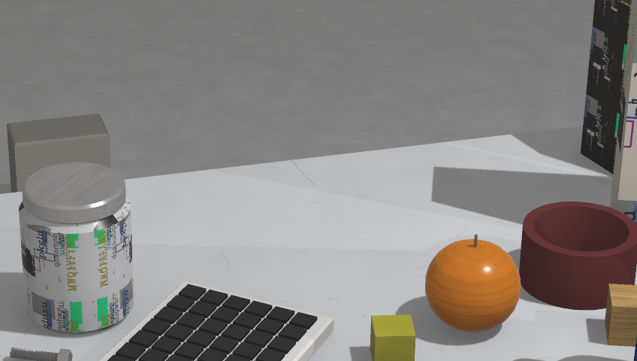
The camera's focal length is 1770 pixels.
The bolt near (x=40, y=355) lies at roughly 1.30 m from the camera.
The direct distance between point (x=176, y=132) and the cube near (x=392, y=338) works out to 2.25 m.
From the viewpoint of this photo, point (x=587, y=13) is 4.13 m away.
The cube near (x=392, y=338) is at a depth of 1.29 m.
